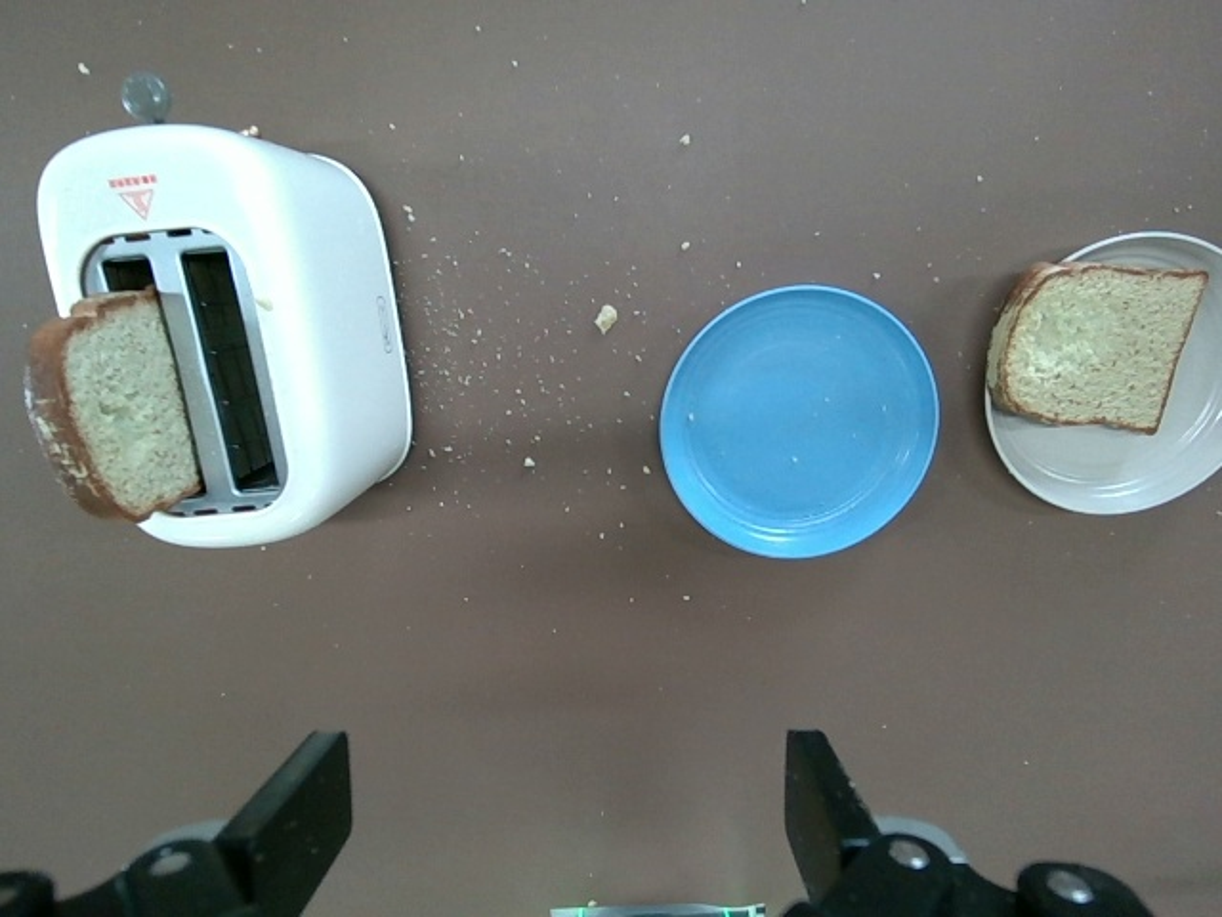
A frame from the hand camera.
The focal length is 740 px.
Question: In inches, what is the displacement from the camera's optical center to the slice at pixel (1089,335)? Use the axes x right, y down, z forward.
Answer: [12.5, -3.5, 19.4]

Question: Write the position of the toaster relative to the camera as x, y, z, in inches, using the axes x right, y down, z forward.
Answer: [-7.1, -4.5, 14.5]

